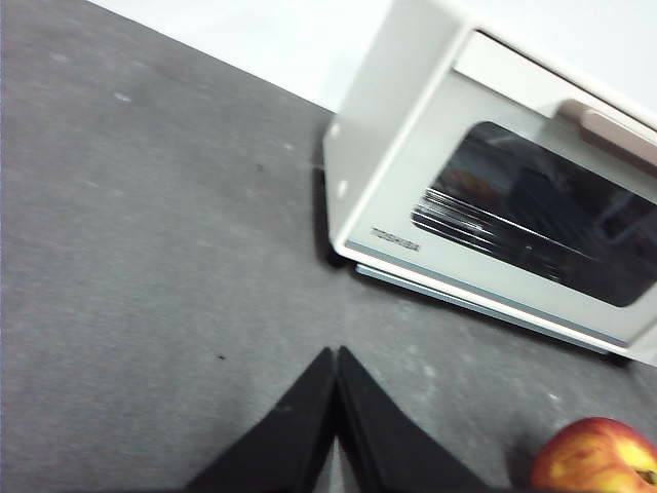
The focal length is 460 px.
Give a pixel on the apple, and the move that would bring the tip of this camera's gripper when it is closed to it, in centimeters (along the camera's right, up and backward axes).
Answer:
(596, 464), offset (13.6, -8.5, -12.3)

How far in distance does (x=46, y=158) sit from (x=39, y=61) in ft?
0.55

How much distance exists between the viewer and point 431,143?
0.30 m

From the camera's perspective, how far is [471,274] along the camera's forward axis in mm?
373

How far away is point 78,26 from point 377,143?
422mm

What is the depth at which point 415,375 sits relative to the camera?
32.6cm

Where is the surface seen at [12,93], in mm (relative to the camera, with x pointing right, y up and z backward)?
(-257, 122, -371)

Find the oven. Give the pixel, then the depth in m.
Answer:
(493,195), 0.331 m

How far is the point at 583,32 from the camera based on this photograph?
65.5 cm

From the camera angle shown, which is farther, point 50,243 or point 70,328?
point 50,243

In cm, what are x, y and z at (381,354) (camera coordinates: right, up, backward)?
(3.2, -7.5, -32.6)

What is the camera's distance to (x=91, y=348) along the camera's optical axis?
0.23 meters

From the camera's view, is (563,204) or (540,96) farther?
(563,204)

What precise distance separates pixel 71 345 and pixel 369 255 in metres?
0.20

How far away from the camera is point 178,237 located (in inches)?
12.82

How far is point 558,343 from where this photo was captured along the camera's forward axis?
0.46 meters

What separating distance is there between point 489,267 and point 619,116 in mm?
136

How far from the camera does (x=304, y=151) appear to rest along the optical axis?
1.801ft

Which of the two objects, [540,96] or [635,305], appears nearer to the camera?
[540,96]
